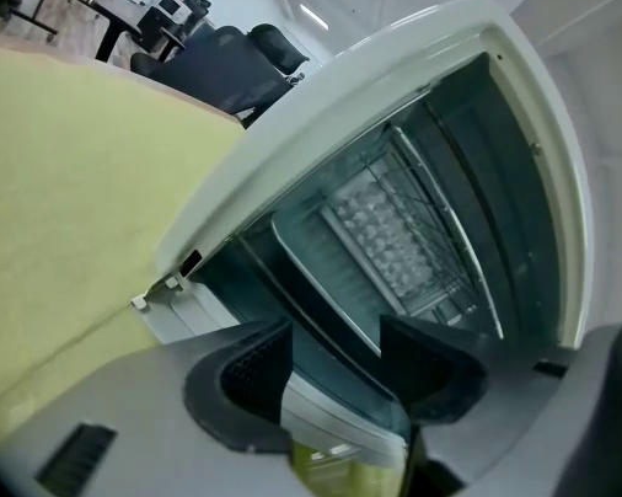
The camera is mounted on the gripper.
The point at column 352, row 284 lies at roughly 35.7 cm from the camera.
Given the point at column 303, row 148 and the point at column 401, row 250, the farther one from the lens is the point at column 401, row 250.
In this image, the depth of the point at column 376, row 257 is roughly 33.7 cm.
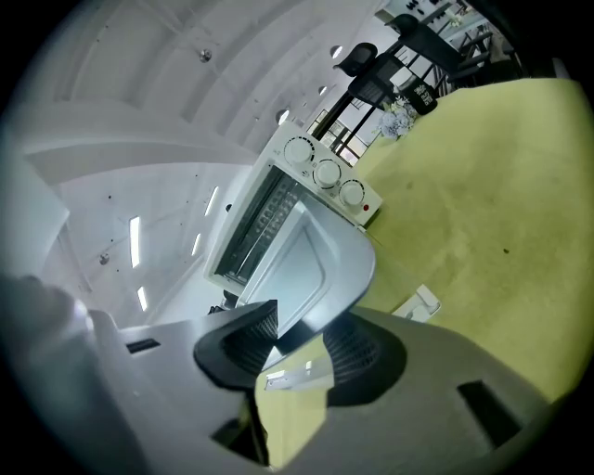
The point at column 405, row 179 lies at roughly 26.8 cm from the camera.
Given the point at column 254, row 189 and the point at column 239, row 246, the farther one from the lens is the point at column 239, row 246.
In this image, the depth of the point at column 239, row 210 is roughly 26.6 cm.
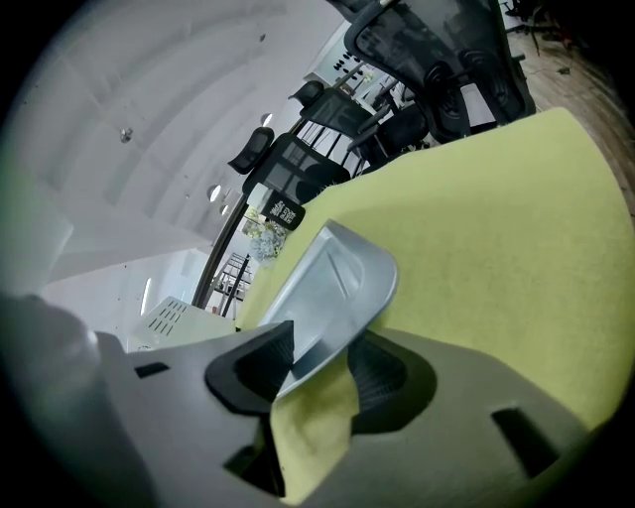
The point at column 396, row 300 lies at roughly 11.4 cm from the camera.
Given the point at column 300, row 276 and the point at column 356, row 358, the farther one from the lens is the point at column 300, row 276.
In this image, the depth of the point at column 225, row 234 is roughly 90.3 cm.
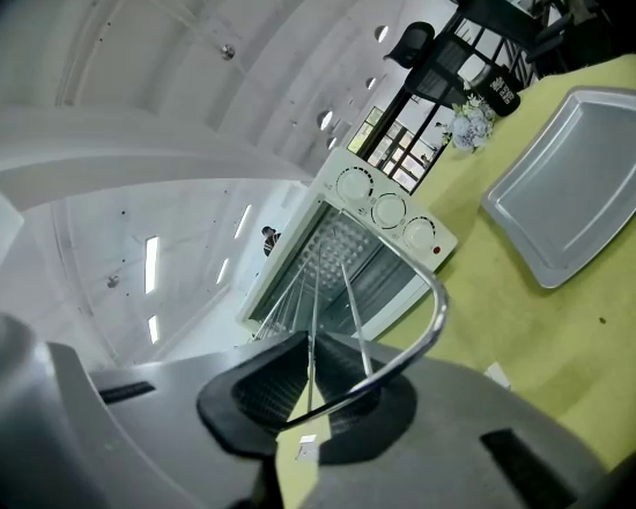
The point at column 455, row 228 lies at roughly 30.2 cm from the camera.
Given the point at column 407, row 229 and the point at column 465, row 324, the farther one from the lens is the point at column 407, row 229.
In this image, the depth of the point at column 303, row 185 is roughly 500.0 cm.
